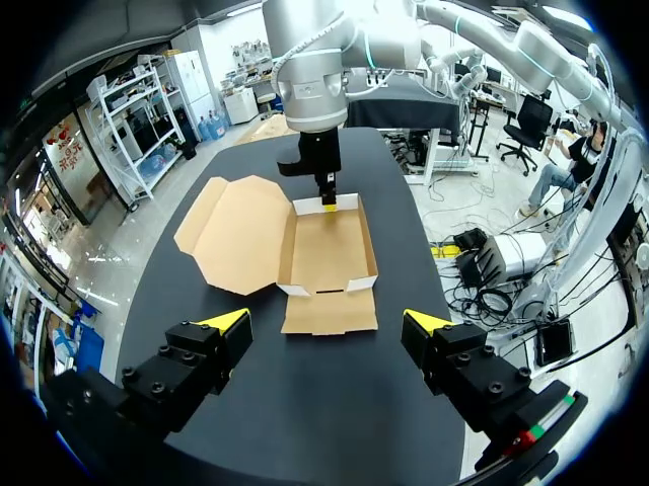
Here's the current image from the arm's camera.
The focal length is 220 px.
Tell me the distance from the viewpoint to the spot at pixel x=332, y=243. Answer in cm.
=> 40.6 centimetres
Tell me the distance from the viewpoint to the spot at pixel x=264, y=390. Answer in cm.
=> 24.7 centimetres
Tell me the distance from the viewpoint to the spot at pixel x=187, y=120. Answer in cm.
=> 287.8 centimetres
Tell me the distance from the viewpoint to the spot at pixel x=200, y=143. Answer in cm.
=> 324.0 centimetres
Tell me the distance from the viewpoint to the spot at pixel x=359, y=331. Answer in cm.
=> 29.5 centimetres
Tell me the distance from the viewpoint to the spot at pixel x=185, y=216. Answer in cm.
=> 53.8 centimetres
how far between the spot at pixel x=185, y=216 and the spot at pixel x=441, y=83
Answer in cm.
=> 215.2 centimetres
